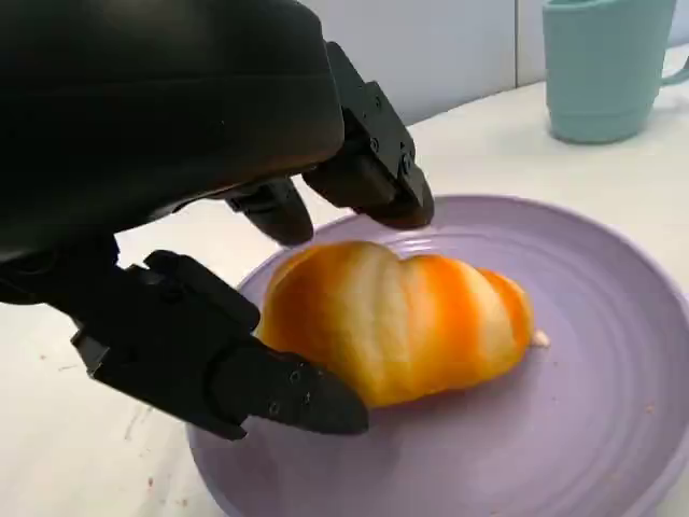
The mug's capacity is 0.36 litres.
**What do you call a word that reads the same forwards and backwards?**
A word that reads the same in both directions is called a palindrome.

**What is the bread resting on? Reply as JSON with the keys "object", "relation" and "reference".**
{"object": "bread", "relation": "on", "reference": "plate"}

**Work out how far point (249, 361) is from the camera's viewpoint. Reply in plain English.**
I'd say 98 mm.

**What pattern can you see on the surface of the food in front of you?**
It has alternating pale and orange-brown bands across it.

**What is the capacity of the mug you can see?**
0.36 litres

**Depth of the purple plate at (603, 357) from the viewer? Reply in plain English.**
Around 155 mm.

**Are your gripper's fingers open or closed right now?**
Open, around the bread

